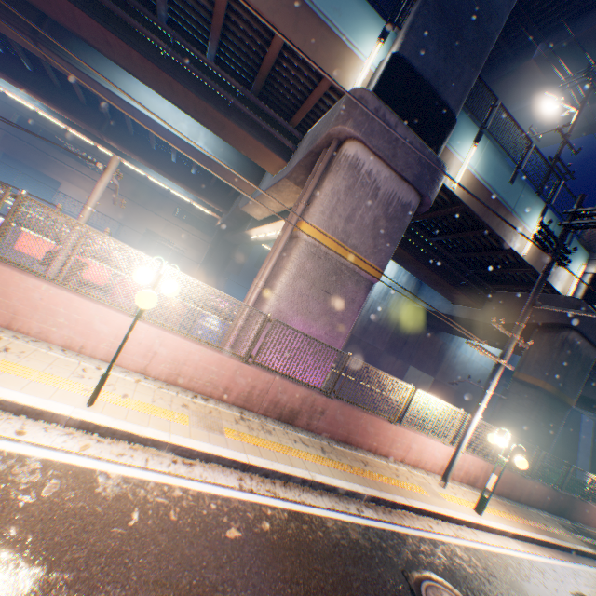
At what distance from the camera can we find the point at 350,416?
813 cm

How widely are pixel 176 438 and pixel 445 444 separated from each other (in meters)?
8.85

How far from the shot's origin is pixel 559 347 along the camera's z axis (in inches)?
555

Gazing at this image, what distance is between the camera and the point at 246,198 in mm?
20031

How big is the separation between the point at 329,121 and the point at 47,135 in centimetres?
4821

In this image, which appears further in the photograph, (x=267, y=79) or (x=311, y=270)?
(x=267, y=79)

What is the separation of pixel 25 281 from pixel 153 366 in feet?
8.59

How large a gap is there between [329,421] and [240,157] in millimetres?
14782

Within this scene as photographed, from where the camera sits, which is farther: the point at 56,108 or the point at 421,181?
the point at 56,108

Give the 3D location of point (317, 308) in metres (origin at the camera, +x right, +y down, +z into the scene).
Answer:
(0.59, 0.33, 9.13)

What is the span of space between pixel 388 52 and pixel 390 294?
15.0 m

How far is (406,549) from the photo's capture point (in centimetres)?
529

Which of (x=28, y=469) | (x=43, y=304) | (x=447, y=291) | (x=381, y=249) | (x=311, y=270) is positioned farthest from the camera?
(x=447, y=291)

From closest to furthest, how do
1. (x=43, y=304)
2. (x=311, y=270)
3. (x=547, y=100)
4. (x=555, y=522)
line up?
(x=43, y=304), (x=311, y=270), (x=555, y=522), (x=547, y=100)

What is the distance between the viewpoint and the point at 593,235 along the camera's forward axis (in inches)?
594

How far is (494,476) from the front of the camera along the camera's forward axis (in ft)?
27.1

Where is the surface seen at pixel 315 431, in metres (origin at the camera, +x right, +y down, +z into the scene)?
(0.45, 3.49, 7.79)

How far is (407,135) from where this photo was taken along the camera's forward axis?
923 centimetres

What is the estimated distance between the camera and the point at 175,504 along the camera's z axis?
375cm

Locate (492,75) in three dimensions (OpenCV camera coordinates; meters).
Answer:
(14.48, -16.56, 22.22)

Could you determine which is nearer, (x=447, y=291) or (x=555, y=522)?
(x=555, y=522)

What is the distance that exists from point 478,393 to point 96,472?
3047 cm

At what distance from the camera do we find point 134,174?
42688mm
